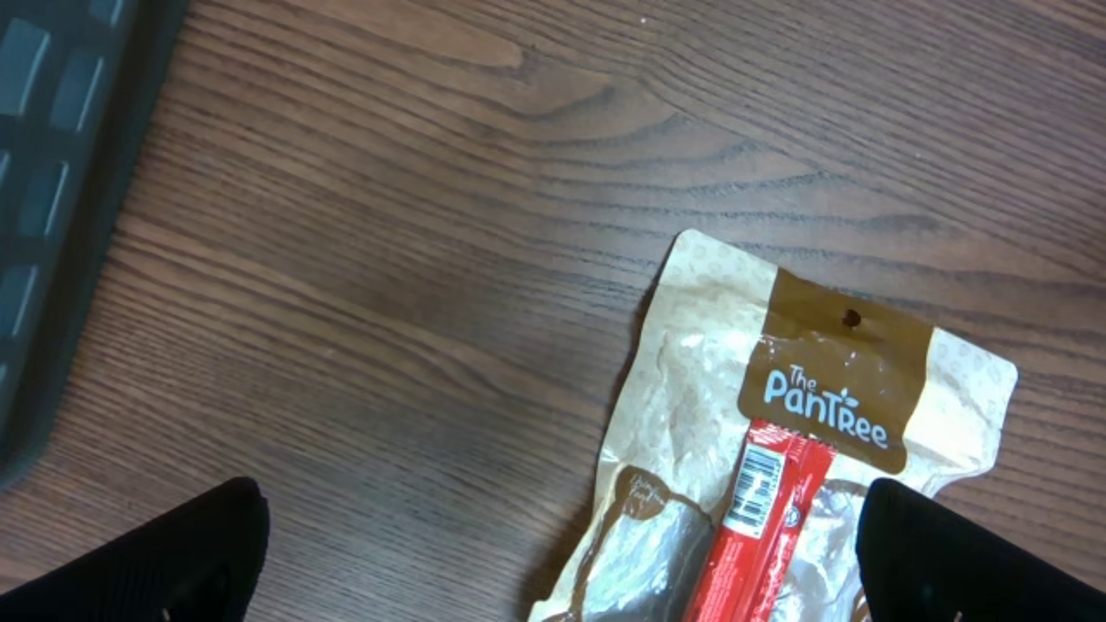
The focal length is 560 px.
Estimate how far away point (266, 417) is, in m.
0.238
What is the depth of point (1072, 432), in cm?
24.2
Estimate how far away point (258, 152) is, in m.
0.229
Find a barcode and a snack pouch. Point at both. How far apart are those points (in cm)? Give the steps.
Barcode: pixel (762, 463), depth ≈ 21.0 cm
Snack pouch: pixel (766, 348), depth ≈ 21.9 cm
Difference across the image ≈ 4.3 cm
Depth difference = 21.9 − 21.0 = 0.9 cm
Total distance = √(difference across the image² + depth difference²) = √(4.3² + 0.9²) = 4.4 cm
